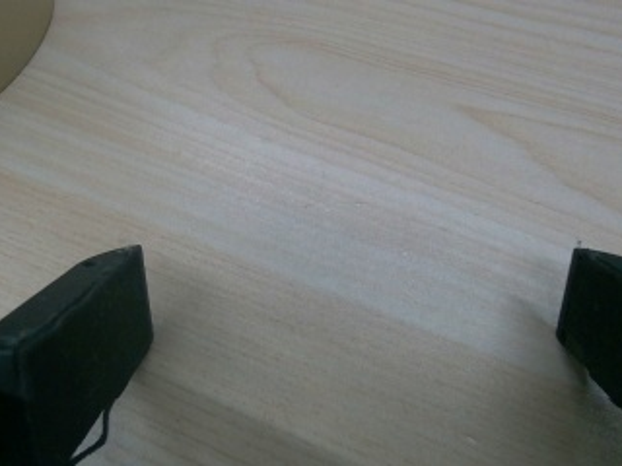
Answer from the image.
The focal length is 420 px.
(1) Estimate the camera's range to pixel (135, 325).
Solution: 3.0 inches
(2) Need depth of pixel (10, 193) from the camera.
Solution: 4.5 inches
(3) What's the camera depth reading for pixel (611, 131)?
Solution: 4.8 inches
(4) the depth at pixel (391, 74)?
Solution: 5.3 inches
